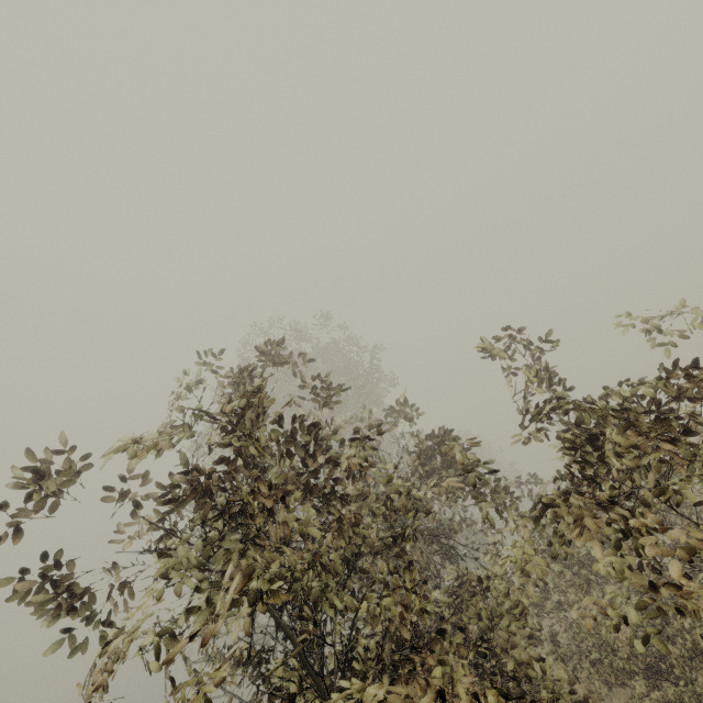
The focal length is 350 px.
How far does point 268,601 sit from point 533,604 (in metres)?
8.82

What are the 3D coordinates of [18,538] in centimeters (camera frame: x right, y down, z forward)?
(-261, 146, 275)

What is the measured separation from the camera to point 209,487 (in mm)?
3006

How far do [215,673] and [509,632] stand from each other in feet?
15.9

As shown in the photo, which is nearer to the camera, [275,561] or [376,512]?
[275,561]

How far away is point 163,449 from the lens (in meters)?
2.62

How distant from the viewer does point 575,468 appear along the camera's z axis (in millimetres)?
3994

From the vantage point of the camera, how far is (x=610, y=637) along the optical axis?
657cm

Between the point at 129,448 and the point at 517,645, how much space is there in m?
5.27

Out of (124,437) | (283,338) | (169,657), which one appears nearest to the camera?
(169,657)

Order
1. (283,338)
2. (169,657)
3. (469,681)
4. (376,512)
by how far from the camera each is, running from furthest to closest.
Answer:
(283,338)
(376,512)
(469,681)
(169,657)

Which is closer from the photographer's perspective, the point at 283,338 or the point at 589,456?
the point at 589,456

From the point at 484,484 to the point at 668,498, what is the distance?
10.4 feet

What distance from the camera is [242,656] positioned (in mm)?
3371

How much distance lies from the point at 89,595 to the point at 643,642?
178 inches

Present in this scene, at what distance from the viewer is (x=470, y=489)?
18.5 feet

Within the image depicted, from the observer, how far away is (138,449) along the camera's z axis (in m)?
2.49

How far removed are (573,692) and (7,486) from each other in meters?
6.21

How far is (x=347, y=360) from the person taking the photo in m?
18.7

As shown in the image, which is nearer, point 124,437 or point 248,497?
point 248,497

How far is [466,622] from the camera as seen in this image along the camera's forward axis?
5.10 meters

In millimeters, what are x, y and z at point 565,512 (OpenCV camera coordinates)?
(1749, 1317, 2877)

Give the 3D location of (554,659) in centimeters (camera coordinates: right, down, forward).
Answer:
(431, 655, 748)
